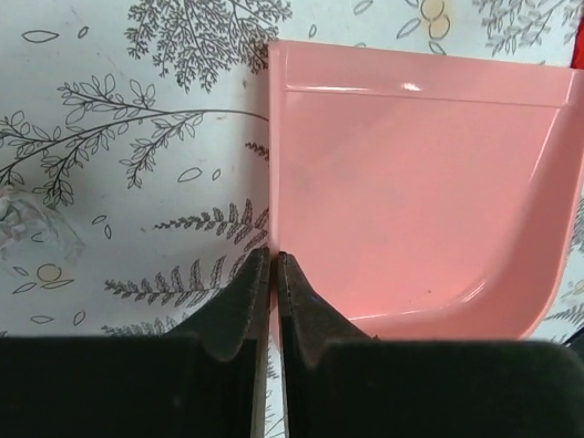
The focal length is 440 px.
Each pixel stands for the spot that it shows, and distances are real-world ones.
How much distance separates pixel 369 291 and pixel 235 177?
84 mm

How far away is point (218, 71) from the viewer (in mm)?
137

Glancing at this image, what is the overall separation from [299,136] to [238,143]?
22mm

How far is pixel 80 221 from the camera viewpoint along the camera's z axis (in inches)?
5.60

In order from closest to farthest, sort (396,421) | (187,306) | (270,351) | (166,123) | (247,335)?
(396,421) → (247,335) → (166,123) → (187,306) → (270,351)

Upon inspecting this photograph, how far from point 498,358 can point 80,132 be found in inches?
5.17

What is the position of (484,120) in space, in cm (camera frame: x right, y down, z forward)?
(7.9, -4.1, 18.0)

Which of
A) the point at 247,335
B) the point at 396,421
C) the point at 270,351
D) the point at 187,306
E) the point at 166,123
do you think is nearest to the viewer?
the point at 396,421

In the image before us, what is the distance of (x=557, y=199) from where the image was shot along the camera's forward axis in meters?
0.199

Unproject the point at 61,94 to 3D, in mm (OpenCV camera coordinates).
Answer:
(-68, -37, 125)

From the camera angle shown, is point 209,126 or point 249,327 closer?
point 249,327

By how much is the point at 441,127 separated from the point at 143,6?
0.386ft

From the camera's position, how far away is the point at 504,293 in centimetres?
21.4

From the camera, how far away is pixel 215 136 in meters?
0.146

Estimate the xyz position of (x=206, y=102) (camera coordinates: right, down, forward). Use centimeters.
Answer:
(-2.8, -3.8, 14.0)

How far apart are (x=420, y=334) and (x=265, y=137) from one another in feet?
0.402

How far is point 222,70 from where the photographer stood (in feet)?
0.451

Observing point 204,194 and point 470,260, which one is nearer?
point 204,194

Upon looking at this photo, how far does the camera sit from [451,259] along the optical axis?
0.206m

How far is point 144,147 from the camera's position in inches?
5.49

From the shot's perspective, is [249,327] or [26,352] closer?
[26,352]

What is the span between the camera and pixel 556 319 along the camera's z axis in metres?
0.263

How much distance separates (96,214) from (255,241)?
58mm
